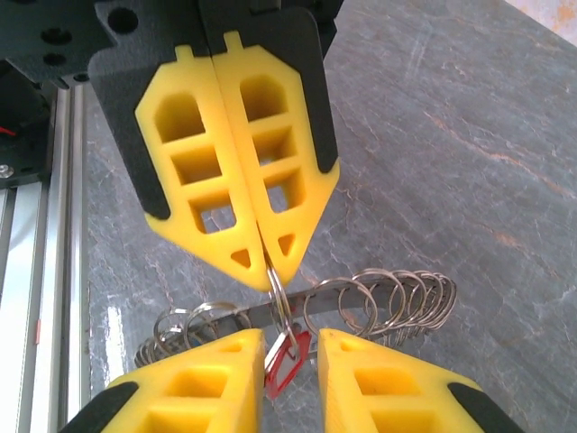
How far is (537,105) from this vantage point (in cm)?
44.5

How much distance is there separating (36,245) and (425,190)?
1.194 feet

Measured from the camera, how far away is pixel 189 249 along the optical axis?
0.091 metres

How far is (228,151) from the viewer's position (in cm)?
8.7

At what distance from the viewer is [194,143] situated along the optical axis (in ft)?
0.278

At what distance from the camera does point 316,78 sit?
9.0 centimetres

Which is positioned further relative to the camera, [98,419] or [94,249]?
[94,249]

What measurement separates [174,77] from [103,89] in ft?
0.052

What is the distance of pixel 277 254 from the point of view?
99 mm

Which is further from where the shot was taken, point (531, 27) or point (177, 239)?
point (531, 27)

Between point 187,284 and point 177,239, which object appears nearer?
point 177,239

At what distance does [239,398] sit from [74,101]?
18.56 inches

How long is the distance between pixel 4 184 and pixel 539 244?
19.92 inches

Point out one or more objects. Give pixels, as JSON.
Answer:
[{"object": "keyring", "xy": [388, 299]}, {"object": "red key", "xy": [281, 370]}]

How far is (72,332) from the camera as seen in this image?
0.262 metres

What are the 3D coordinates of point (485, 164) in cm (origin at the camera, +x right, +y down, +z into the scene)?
(20.8, -5.3, 37.7)

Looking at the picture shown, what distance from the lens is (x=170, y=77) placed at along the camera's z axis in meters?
0.081

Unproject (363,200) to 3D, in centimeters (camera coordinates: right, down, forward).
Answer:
(7.0, -1.2, 34.3)
